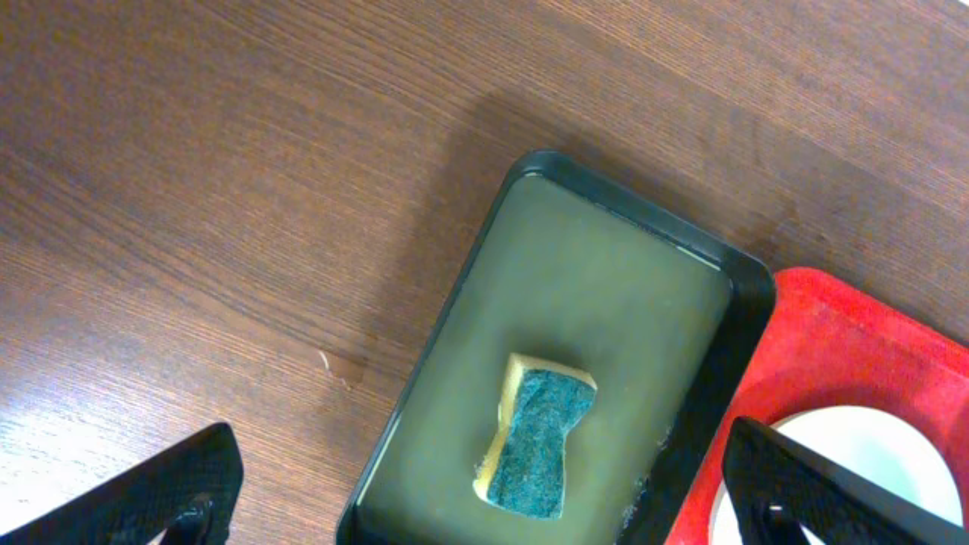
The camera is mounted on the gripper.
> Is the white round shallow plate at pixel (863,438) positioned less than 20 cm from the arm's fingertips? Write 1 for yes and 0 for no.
0
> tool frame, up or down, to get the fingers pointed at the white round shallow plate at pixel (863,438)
down
